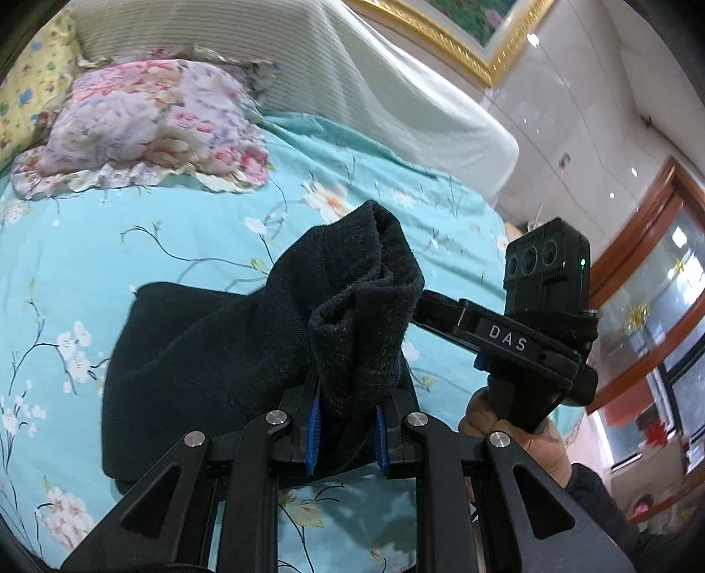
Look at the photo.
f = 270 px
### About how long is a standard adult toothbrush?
A standard adult toothbrush is about 19 centimetres long.

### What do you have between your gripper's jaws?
A piece of dark cloth.

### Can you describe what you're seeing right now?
I see a bed with a turquoise floral sheet and pillows, a piece of dark cloth in front of my gripper, and a person's hand holding another gripper device labelled DAS on the right.

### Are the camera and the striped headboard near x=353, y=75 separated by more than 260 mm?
Yes

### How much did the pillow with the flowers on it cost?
I can't tell from the photo what the pillow cost.

